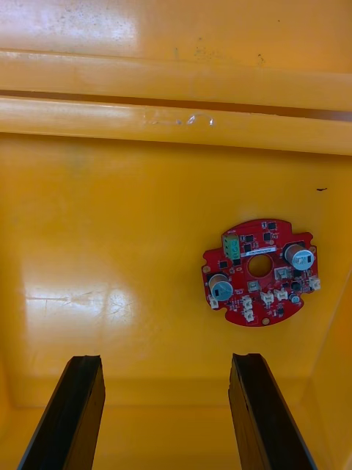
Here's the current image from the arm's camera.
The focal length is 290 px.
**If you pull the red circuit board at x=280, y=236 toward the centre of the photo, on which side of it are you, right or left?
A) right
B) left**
B

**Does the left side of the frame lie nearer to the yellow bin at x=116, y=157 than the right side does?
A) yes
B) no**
A

